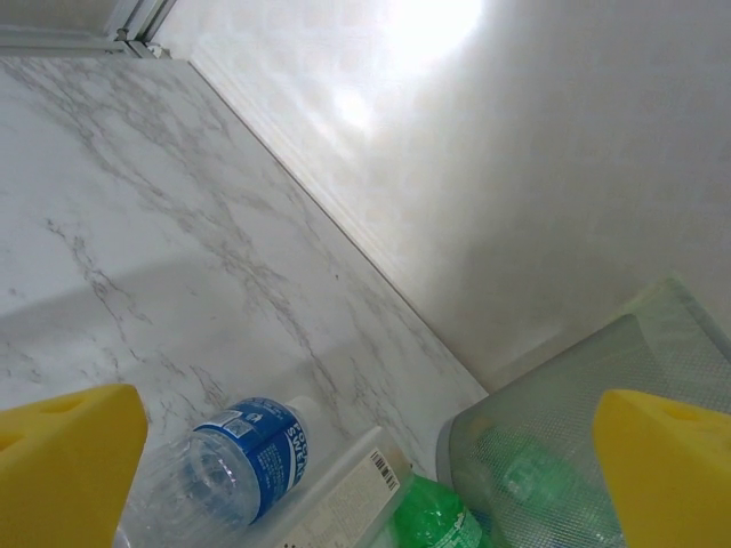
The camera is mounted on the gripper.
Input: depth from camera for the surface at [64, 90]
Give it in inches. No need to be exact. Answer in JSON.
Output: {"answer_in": 15}
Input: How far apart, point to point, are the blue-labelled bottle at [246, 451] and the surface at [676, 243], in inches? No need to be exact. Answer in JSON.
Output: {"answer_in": 21}
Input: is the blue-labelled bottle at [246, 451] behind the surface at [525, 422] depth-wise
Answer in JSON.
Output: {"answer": false}
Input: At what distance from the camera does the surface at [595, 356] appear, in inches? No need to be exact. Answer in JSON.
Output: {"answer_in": 16}
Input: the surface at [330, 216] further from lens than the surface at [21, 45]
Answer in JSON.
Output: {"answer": true}
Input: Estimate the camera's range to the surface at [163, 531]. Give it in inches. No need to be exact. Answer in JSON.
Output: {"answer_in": 10}
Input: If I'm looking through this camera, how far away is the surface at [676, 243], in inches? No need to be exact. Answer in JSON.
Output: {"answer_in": 20}
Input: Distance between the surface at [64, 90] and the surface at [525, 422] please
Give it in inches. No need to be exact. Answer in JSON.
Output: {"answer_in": 20}
